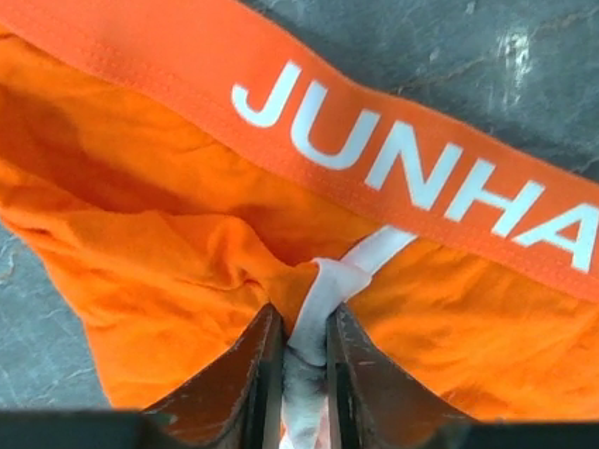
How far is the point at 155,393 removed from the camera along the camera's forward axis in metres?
0.161

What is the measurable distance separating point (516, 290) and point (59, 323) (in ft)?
0.445

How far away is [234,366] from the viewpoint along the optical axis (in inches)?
3.85

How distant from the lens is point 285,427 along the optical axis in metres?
0.144

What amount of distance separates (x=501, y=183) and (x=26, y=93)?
116mm

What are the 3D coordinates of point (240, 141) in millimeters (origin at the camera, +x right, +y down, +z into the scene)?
(-14, -20, 135)

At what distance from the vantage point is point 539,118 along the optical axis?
0.128 metres

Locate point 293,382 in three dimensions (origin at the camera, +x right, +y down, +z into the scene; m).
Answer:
(-0.001, 0.041, 0.141)

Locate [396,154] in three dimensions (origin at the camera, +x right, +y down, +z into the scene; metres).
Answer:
(0.023, -0.016, 0.129)

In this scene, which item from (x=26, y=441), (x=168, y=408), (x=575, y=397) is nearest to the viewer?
(x=26, y=441)

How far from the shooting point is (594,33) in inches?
4.71

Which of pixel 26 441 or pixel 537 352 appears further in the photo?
pixel 537 352

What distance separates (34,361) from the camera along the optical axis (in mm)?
181

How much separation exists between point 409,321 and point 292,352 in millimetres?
32

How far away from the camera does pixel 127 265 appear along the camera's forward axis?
139 mm

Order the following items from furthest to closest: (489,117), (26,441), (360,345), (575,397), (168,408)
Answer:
(575,397), (489,117), (360,345), (168,408), (26,441)

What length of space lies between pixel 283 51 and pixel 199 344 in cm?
8.1

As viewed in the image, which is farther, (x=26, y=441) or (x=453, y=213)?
(x=453, y=213)

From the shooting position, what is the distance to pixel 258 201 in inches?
5.57

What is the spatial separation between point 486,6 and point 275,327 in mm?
84

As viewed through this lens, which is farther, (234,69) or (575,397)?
(575,397)

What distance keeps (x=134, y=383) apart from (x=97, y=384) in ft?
0.092

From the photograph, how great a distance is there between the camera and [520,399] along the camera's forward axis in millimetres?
155
